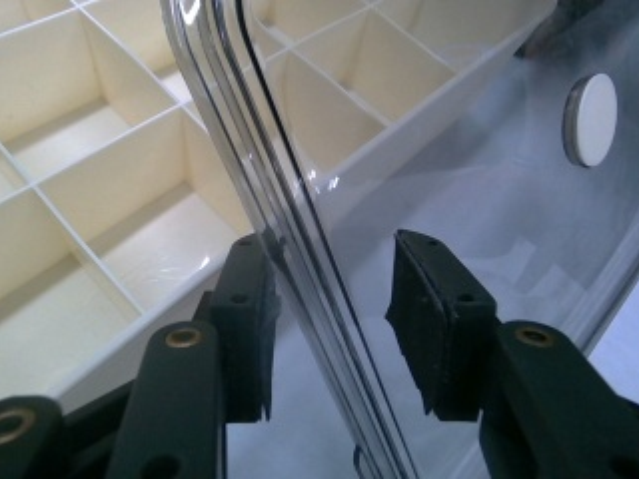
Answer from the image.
[request] Depth of the tray at pixel x=18, y=200 from the viewer (mm)?
[reply] 127
[request] What distance separates the lid at pixel x=510, y=200 from the camera (mm)?
[reply] 244
[request] please estimate depth for the spot at pixel x=232, y=404
In mm, please.
[reply] 76
